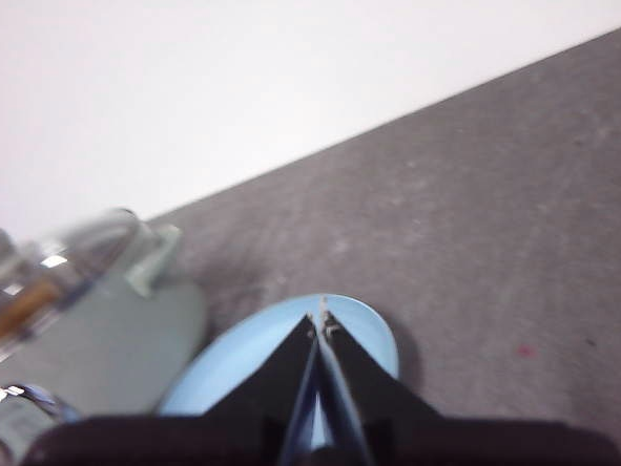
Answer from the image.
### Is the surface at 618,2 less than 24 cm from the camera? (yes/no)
no

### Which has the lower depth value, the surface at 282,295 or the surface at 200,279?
the surface at 282,295

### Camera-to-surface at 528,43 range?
65.7 cm

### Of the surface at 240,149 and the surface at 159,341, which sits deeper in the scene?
the surface at 240,149

